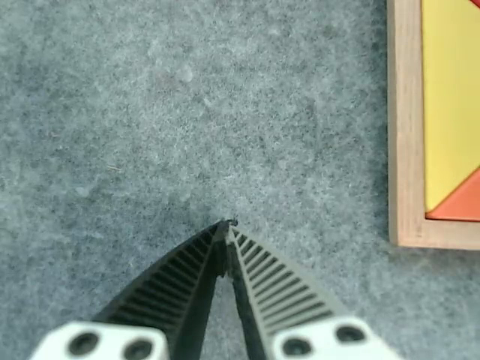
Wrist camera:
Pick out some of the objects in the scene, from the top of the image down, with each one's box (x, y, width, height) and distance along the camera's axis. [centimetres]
yellow puzzle piece: [422, 0, 58, 212], 12.8 cm
wooden tray: [387, 0, 93, 250], 12.2 cm
orange puzzle piece: [427, 168, 53, 53], 12.1 cm

